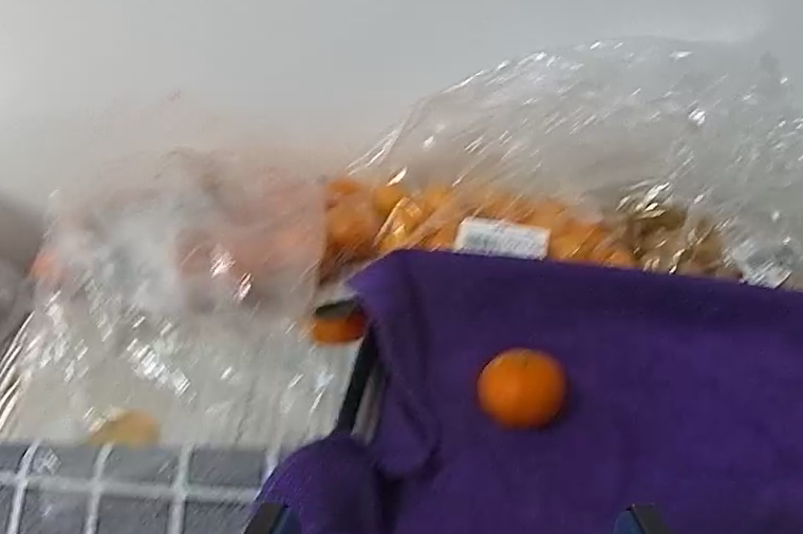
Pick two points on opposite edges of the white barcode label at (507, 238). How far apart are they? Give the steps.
Actual size ≈ 5.8 cm
Edges: (457, 233), (548, 243)
Apparent size = √((548 − 457)² + (243 − 233)²) = 92 px
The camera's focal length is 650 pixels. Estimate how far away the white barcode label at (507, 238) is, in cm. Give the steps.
Distance = focal length × actual size ÷ apparent size = 650 × 5.8 ÷ 92 = 41.0 cm
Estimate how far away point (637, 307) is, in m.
0.374
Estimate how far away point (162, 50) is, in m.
0.415
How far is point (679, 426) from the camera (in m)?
0.320
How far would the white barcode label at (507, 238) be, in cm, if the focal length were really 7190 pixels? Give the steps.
Distance = focal length × actual size ÷ apparent size = 7190 × 5.8 ÷ 92 = 453.3 cm
